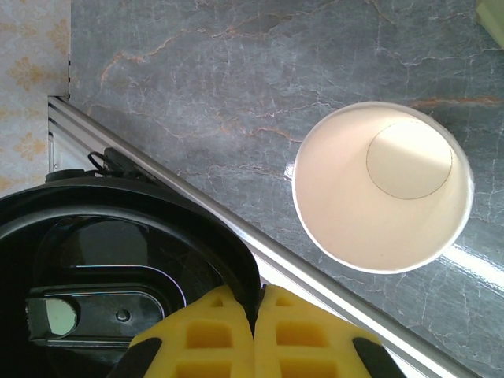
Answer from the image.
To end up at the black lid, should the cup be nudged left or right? Left
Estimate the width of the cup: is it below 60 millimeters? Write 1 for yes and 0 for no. 0
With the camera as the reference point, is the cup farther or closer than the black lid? Farther
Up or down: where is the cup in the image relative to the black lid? Up
